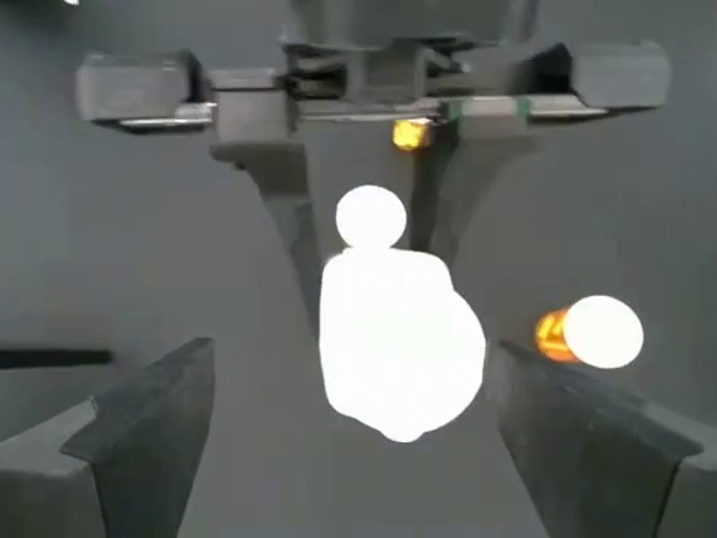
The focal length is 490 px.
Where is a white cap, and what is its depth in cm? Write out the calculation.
Location: (602, 323)
Endpoints: (563, 332), (643, 332)
Apparent size = 643 - 563 = 80 px
True size ≈ 4.9 cm
Distance from the camera = focal length · true size / apparent size = 490 · 4.9 / 80 = 30.0 cm
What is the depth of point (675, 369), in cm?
36.3
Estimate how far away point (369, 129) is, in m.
0.410
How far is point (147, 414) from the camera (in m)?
0.070
